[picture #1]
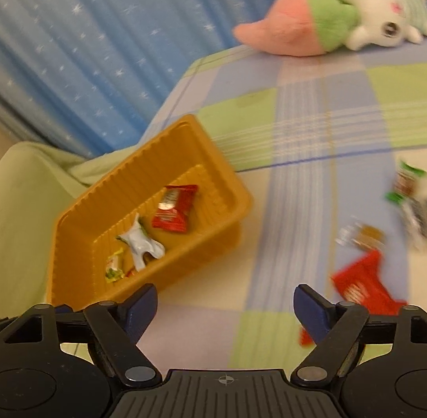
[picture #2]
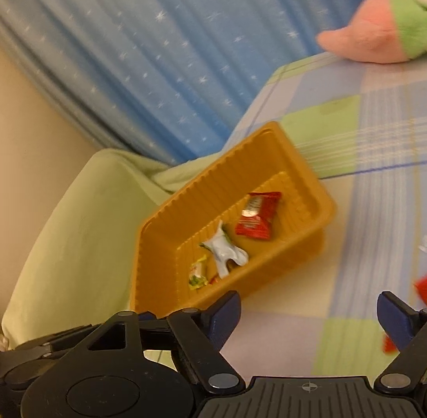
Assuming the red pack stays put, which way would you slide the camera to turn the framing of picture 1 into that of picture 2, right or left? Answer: left
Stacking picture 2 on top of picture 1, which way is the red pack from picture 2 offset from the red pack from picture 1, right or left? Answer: right
